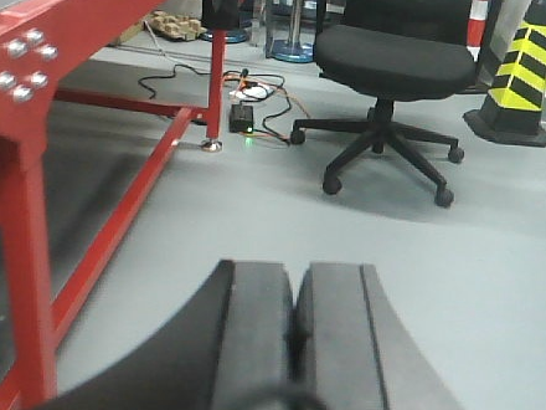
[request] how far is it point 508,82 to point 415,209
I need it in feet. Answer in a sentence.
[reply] Point 508,82 and point 415,209 sit about 3.0 ft from each other.
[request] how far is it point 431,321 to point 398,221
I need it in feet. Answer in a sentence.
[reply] Point 431,321 and point 398,221 sit about 1.5 ft from each other.
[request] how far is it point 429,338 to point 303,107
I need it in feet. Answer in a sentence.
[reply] Point 429,338 and point 303,107 sit about 4.6 ft from each other.
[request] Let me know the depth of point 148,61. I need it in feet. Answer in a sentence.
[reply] Measured from the camera, point 148,61 is 9.6 ft away.
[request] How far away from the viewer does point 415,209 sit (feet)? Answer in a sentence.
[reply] In this image, the depth of point 415,209 is roughly 6.5 ft.
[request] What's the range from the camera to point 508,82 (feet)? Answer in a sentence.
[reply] The camera is separated from point 508,82 by 8.2 ft.
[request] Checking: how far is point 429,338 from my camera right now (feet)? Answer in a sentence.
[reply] The distance from the camera to point 429,338 is 4.7 ft.
